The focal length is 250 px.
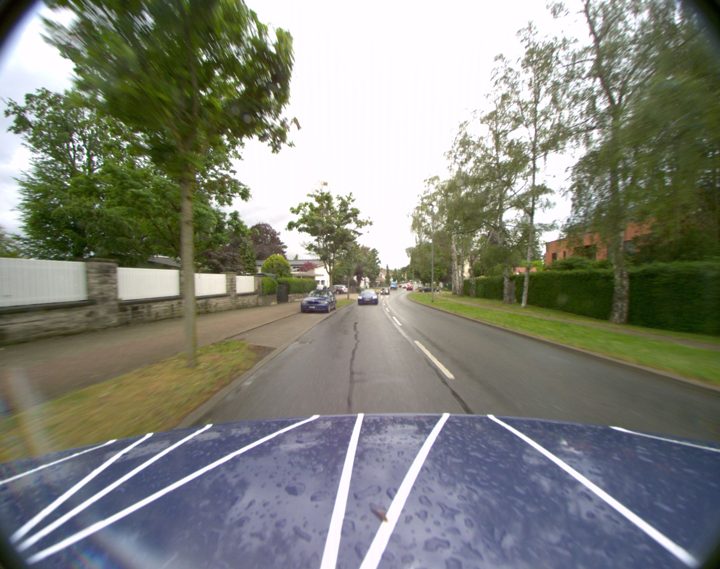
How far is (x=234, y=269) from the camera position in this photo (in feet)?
54.9

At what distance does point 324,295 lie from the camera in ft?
59.8

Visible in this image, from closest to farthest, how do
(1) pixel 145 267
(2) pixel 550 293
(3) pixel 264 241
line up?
(2) pixel 550 293 < (1) pixel 145 267 < (3) pixel 264 241

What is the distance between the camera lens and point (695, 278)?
992 cm

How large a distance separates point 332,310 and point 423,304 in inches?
329

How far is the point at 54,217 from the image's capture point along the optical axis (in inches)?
838

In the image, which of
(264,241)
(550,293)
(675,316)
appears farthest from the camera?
(264,241)

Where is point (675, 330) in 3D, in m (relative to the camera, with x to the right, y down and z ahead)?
(13.24, 1.82, 10.67)

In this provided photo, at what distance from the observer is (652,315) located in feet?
37.6

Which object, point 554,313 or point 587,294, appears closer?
point 587,294

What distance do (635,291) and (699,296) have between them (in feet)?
8.08

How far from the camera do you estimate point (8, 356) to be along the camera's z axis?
5180 millimetres

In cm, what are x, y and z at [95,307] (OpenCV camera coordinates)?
(-746, 55, 711)

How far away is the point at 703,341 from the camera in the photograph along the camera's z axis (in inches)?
336

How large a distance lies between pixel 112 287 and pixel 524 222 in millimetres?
24389

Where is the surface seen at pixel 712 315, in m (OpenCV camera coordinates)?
(13.02, 1.05, 9.38)

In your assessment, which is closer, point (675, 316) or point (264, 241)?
point (675, 316)

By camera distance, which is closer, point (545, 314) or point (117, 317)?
point (117, 317)

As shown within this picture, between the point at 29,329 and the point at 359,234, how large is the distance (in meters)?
18.2

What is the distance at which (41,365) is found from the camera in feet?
15.5

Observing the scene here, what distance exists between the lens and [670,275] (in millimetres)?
10719

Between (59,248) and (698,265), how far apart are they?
42569mm

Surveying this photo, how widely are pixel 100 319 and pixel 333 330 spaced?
273 inches
